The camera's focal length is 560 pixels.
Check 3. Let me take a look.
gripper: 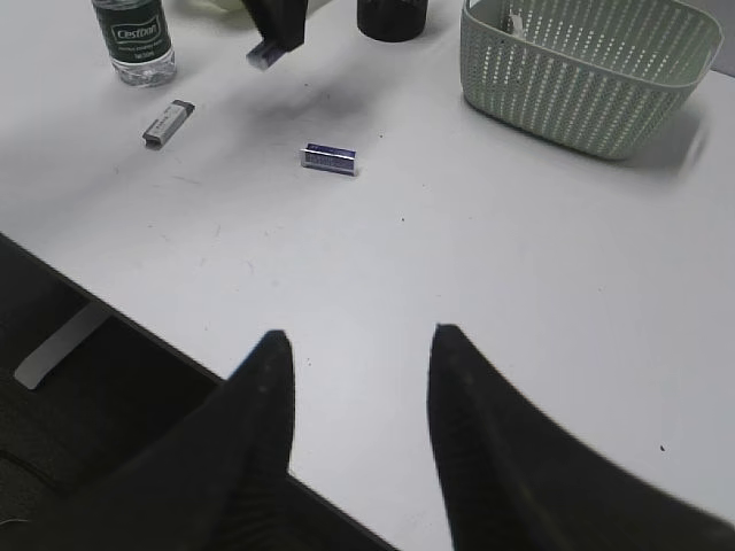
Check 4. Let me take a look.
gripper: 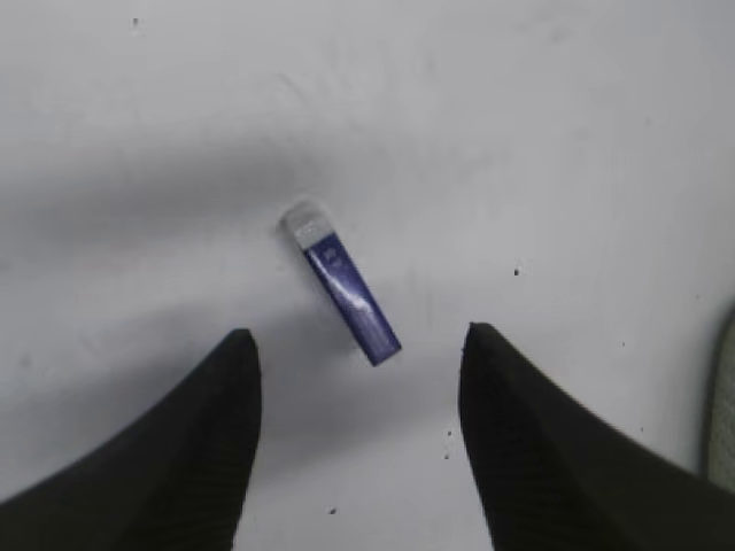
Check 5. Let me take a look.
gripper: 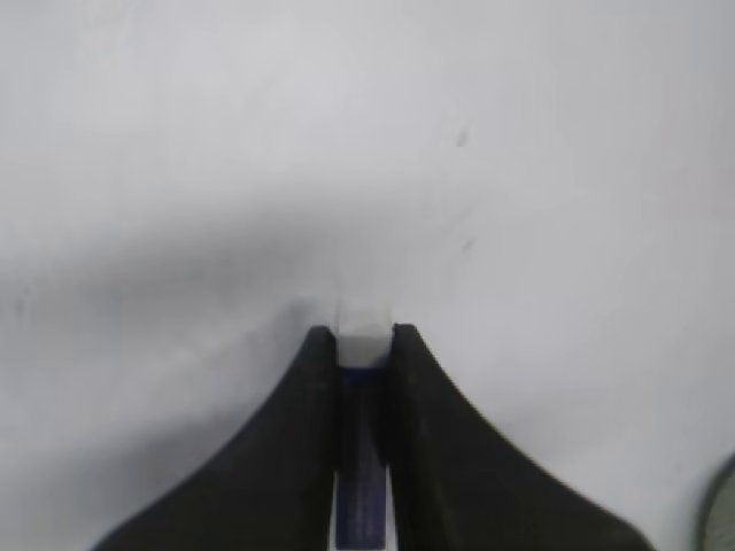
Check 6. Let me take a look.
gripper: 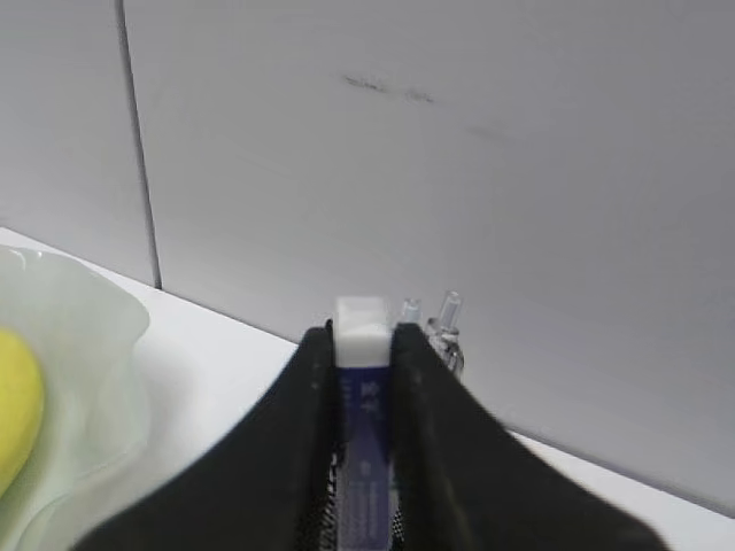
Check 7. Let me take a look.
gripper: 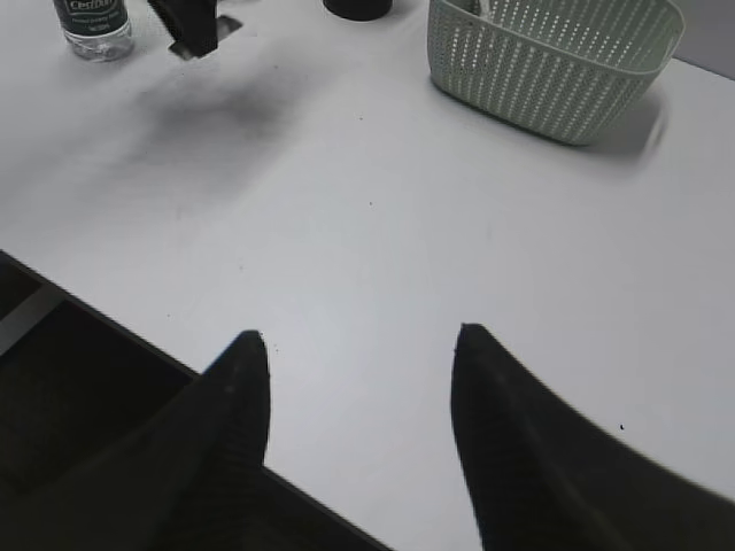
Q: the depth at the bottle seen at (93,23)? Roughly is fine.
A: 50 centimeters
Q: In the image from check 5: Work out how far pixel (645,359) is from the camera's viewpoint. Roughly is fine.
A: 20 centimeters
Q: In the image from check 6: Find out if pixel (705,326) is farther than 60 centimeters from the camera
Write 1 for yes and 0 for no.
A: 0
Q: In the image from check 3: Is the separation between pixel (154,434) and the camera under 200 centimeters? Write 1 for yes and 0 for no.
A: 1
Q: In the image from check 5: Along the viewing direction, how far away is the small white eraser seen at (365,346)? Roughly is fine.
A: 11 centimeters
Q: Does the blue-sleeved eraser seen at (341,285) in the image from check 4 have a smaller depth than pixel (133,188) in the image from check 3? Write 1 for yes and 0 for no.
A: 1
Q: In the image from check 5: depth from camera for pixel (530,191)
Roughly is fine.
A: 17 centimeters
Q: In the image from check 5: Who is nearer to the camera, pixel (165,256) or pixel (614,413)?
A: Pixel (165,256)
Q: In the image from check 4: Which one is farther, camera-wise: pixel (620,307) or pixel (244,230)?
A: Pixel (620,307)
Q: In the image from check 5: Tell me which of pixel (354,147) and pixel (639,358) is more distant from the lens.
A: Pixel (639,358)
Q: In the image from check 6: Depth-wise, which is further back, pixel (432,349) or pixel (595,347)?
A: Pixel (595,347)
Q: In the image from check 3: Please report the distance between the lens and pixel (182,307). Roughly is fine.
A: 39 centimeters
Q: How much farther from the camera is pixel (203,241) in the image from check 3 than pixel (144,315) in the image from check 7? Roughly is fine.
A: 6 centimeters
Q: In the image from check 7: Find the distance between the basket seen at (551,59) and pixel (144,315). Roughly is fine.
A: 35 centimeters
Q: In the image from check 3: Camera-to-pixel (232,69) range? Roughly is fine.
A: 57 centimeters
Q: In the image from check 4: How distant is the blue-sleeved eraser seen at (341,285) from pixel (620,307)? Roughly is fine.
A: 11 centimeters
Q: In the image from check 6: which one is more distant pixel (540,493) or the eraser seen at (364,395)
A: The eraser seen at (364,395)
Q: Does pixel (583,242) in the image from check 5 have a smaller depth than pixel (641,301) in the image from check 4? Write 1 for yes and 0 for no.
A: 1
